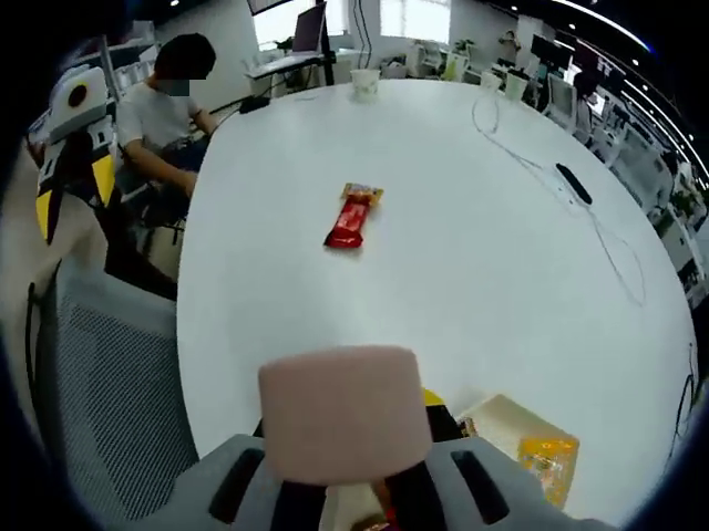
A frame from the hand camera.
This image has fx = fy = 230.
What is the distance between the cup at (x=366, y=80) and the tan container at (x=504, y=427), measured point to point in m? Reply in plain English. The direct distance between the cup at (x=366, y=80) and the tan container at (x=504, y=427) works out to 0.647 m.
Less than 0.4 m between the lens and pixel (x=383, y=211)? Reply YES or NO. YES.
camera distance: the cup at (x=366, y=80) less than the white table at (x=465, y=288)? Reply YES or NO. NO.
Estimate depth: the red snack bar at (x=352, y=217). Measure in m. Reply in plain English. The range from the camera to the red snack bar at (x=352, y=217) is 0.232 m.
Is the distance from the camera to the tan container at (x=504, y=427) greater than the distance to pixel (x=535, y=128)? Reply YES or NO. NO.
